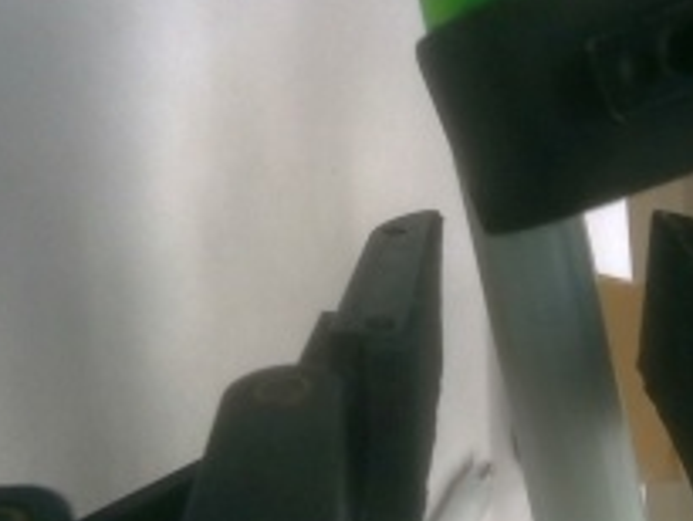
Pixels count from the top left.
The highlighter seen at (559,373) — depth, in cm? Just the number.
8.7

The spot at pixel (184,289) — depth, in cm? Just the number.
13.7

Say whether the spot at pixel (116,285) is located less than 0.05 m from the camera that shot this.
nope

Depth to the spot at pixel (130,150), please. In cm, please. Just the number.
12.9

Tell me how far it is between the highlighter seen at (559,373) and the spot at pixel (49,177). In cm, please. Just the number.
7.9

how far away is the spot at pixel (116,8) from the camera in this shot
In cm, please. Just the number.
12.7

